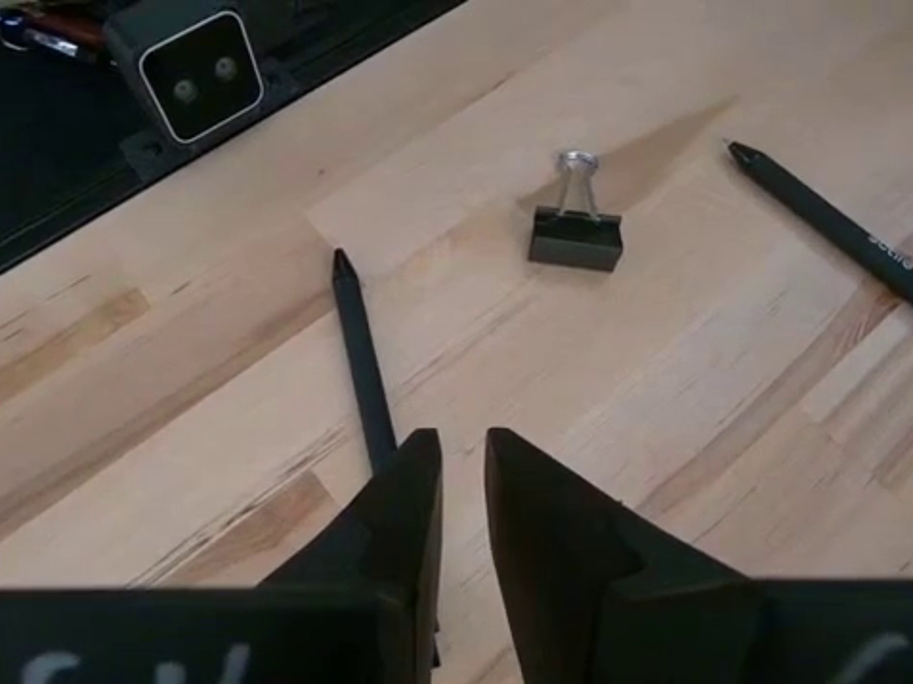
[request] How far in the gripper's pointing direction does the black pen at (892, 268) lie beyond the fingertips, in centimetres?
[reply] About 12.8 centimetres.
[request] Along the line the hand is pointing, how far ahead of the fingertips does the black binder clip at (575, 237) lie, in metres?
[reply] About 0.132 metres.
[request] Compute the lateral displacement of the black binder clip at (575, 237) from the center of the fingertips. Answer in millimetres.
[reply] 50 millimetres right.
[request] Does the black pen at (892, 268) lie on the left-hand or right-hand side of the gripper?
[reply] Right.
